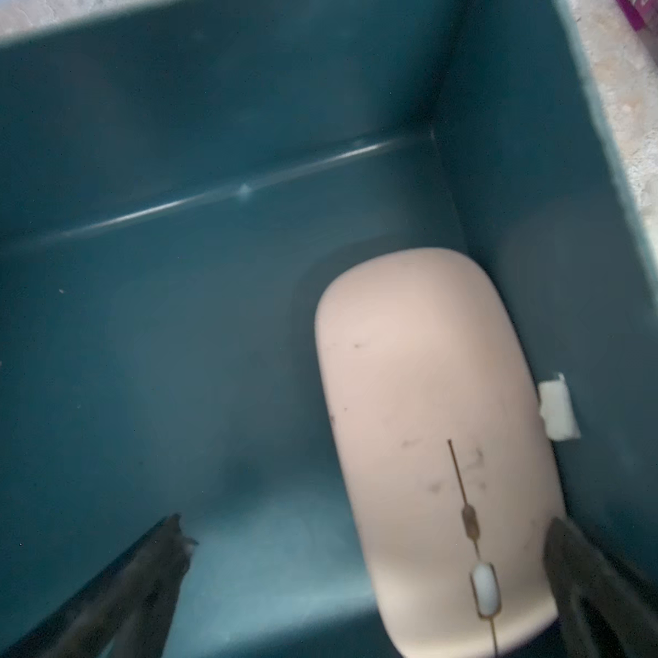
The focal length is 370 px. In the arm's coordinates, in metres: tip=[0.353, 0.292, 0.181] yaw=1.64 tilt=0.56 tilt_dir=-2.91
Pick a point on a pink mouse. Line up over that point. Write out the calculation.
Pink mouse: pixel (434, 445)
Going straight down, the gripper lands at: (377, 530)
Offset right in the picture ~ 0.016 m
Offset up in the picture ~ 0.022 m
Picture right, in the arm's axes = (cos(yaw), sin(yaw)) = (cos(1.64), sin(1.64)) = (-0.069, 0.998)
Picture up, in the arm's axes = (-sin(yaw), cos(yaw)) = (-0.998, -0.069)
Move = offset right * picture right + offset up * picture up = 0.016 * (-0.069, 0.998) + 0.022 * (-0.998, -0.069) = (-0.023, 0.014) m
New position = tip + move = (0.353, 0.292) + (-0.023, 0.014) = (0.330, 0.306) m
Length of the move = sqrt((-0.023)**2 + 0.014**2) = 0.027 m
Lined up to begin with (within 0.02 m)? 0.027 >= 0.02, so no
